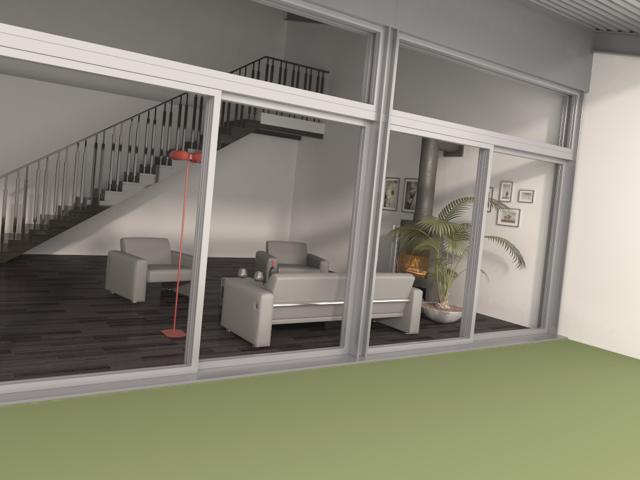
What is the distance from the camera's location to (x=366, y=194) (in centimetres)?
516

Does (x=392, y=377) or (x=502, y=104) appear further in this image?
(x=502, y=104)

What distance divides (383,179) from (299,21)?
28.3 feet

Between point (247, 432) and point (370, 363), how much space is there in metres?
1.91

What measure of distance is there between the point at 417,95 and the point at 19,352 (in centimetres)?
712

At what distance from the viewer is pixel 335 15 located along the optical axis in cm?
474

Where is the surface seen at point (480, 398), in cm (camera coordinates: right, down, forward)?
(128, 143, 441)

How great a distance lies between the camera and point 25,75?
1025cm

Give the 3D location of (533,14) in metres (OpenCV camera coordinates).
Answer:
(2.36, -2.26, 6.14)

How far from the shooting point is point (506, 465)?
3.28 meters

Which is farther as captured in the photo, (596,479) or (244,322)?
(244,322)

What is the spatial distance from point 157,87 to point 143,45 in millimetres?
867

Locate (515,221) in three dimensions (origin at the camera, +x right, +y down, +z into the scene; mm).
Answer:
(2692, 41, 7633)

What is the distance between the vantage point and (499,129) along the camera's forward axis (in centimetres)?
795

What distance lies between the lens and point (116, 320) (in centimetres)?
576

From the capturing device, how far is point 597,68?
679 cm

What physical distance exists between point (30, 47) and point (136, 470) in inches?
103

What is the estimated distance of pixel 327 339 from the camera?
5.78m

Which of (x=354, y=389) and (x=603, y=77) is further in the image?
(x=603, y=77)

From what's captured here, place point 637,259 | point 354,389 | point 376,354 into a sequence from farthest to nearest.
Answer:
point 637,259, point 376,354, point 354,389

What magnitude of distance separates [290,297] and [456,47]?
9.76ft

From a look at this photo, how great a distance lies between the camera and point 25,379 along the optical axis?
3.71 meters

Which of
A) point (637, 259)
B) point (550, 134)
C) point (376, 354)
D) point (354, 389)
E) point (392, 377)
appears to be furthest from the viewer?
point (550, 134)
